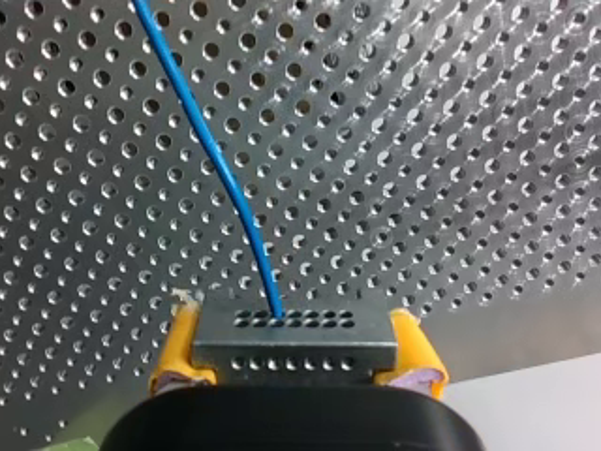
the grey connector at (295, 350) depth ... 11.1 centimeters
the grey connector at (295, 350) / the point at (308, 93) distance ... 22.2 centimeters
depth reading for the point at (147, 329) ... 37.1 centimeters
